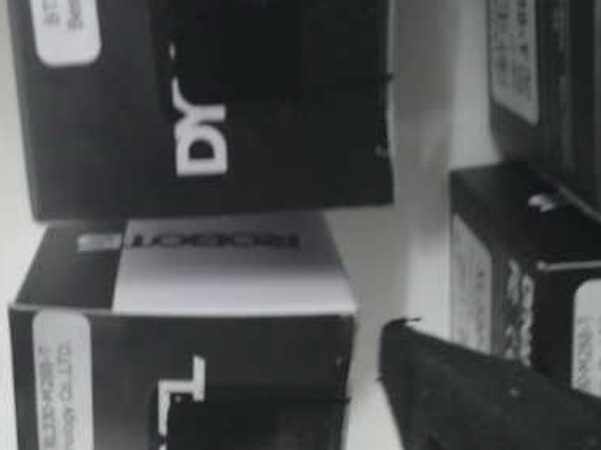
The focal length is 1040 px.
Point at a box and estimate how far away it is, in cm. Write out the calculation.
Position in the image: (182, 347)
Opposite edges: (19, 430), (341, 430)
Size in pixels = 341 - 19 = 322 px
True size ≈ 4.5 cm
Distance from the camera = focal length · true size / size in pixels = 1040 · 4.5 / 322 = 14.5 cm
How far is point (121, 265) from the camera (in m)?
0.154
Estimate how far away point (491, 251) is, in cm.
16.2
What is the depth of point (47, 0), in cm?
12.6
